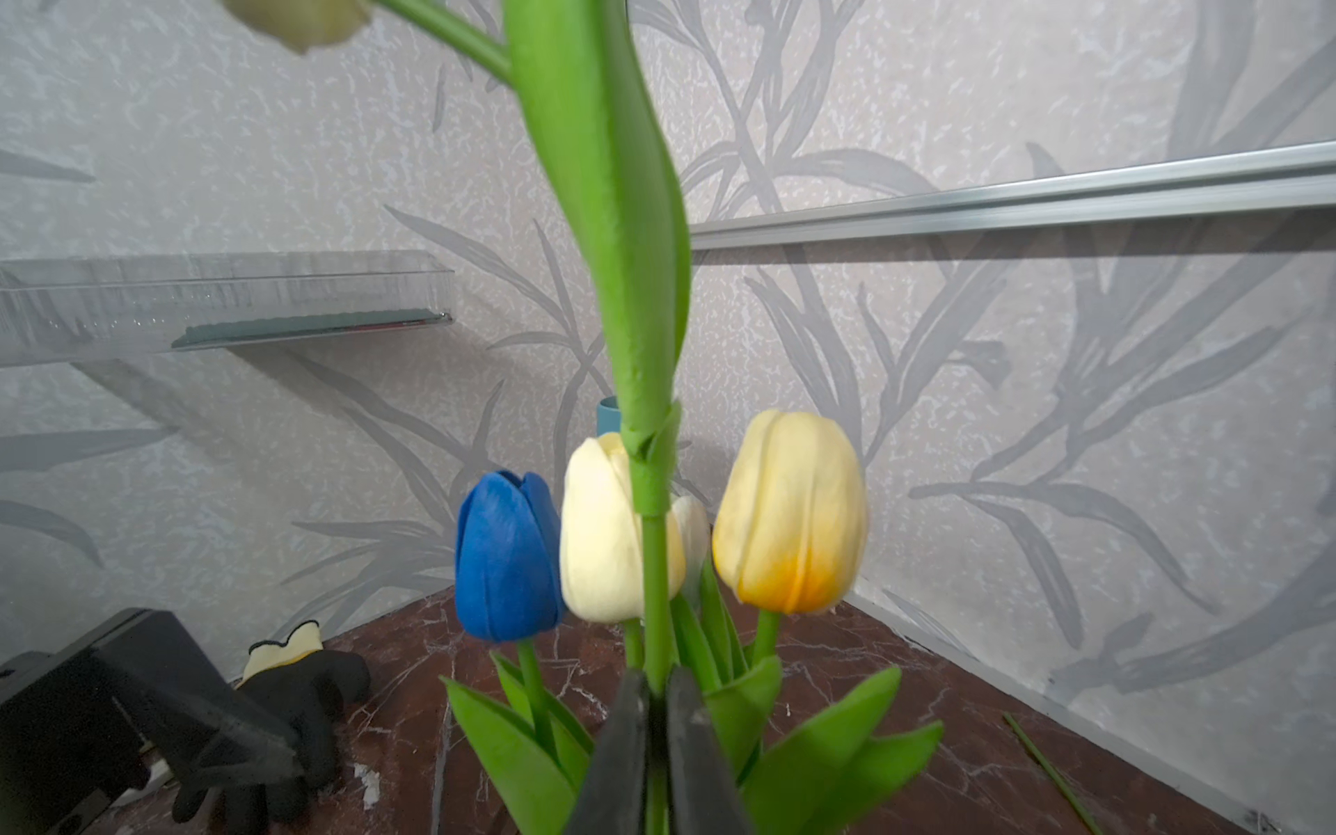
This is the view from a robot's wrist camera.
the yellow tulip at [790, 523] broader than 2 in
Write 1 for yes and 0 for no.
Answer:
0
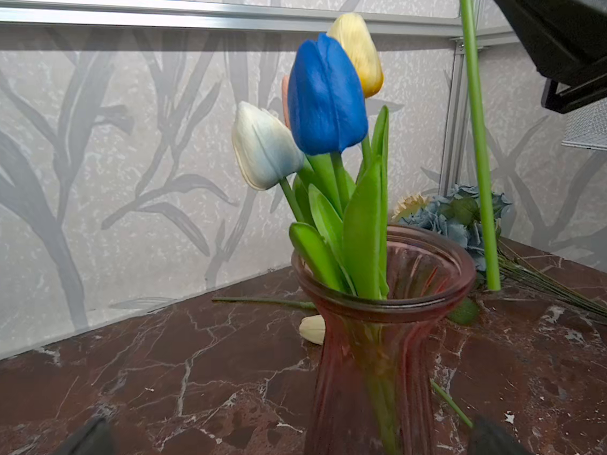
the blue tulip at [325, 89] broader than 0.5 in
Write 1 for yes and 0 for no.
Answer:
1
